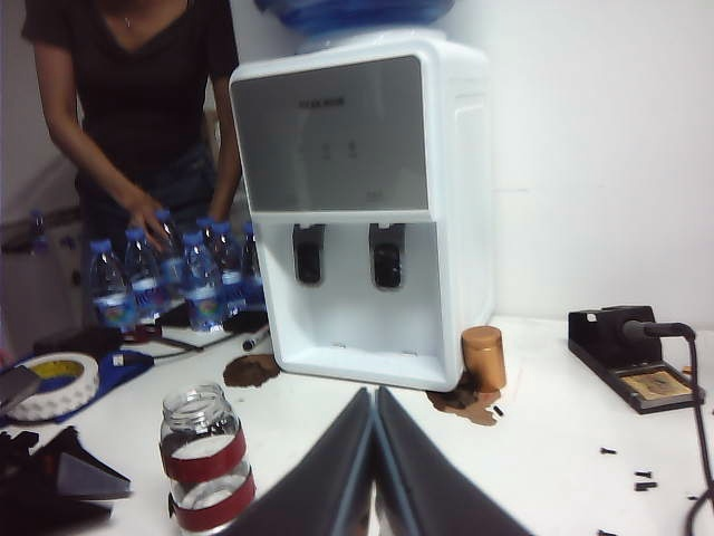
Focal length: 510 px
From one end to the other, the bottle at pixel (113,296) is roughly 15.2 centimeters.
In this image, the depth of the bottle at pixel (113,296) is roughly 86.4 centimeters.
